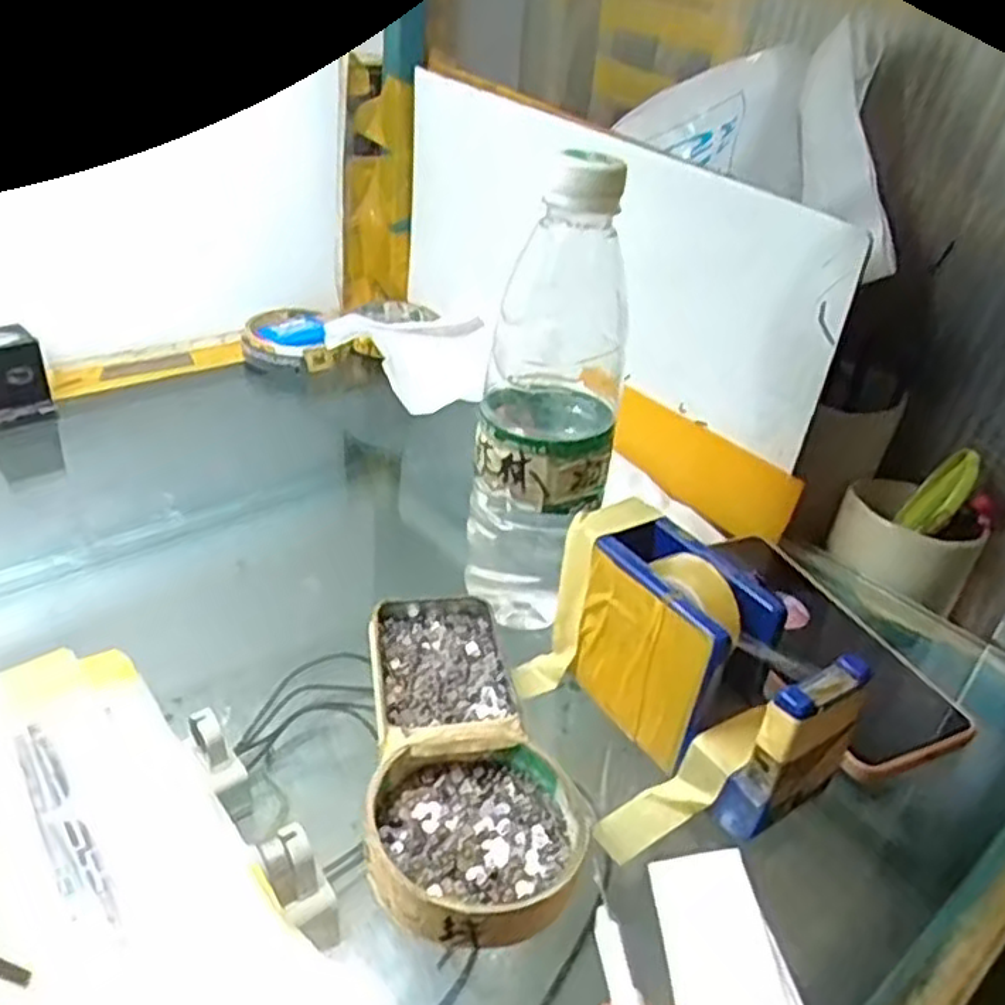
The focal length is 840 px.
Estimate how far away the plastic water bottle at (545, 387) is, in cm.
39.7
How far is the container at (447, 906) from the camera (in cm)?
31.8
